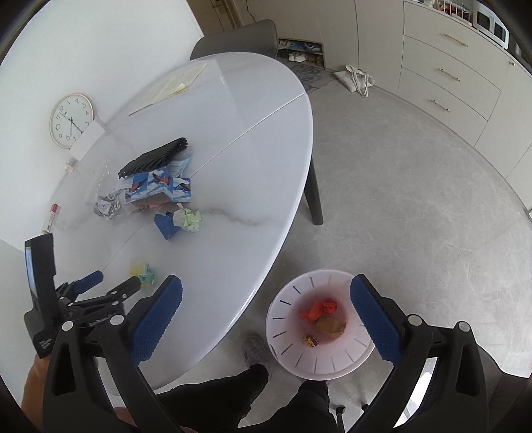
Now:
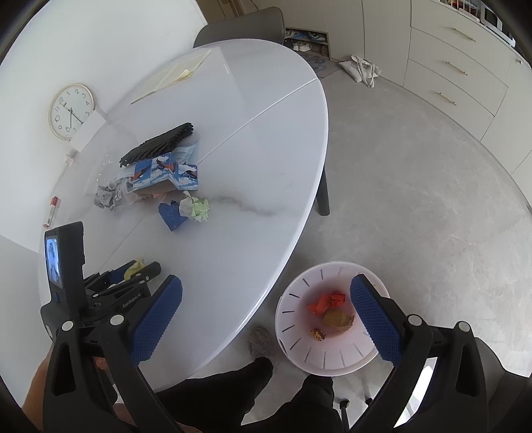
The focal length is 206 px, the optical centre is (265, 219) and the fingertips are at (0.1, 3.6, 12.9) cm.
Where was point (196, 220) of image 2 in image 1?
[188, 230]
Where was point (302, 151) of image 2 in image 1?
[286, 165]
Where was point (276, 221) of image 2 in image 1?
[261, 231]
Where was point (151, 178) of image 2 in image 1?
[147, 190]
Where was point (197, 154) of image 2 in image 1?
[190, 167]
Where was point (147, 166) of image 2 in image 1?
[144, 178]
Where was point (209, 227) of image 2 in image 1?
[201, 236]
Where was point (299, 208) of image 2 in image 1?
[282, 218]
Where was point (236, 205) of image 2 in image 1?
[226, 216]
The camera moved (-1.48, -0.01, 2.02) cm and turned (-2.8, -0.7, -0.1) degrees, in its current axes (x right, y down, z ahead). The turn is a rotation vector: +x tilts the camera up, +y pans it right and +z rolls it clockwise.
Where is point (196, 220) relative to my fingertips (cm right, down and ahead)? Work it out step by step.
In image 1: (188, 230)
Lens distortion: small
Without the rotation = (188, 230) rotated by (2.8, 0.7, 0.1) degrees = (191, 220)
Parallax in x = 191 - 196 = -5 px, too small to triangulate
Depth by eye ~ 26.0 cm
Right of the camera ~ -9.1 cm
Down from the camera ~ 0.2 cm
Offset = (right, down, depth) - fingertips = (-9.1, 0.2, 26.0) - (0.1, 3.6, 12.9) = (-9.2, -3.4, 13.1) cm
Between the fingers? no
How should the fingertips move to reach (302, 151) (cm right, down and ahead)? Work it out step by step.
In image 1: (286, 165)
Lens distortion: too large to triangulate
Depth by eye ~ 26.6 cm
Right of the camera ~ 5.0 cm
Down from the camera ~ -9.2 cm
Offset = (right, down, depth) - fingertips = (5.0, -9.2, 26.6) - (0.1, 3.6, 12.9) = (4.9, -12.8, 13.7) cm
Between the fingers? no
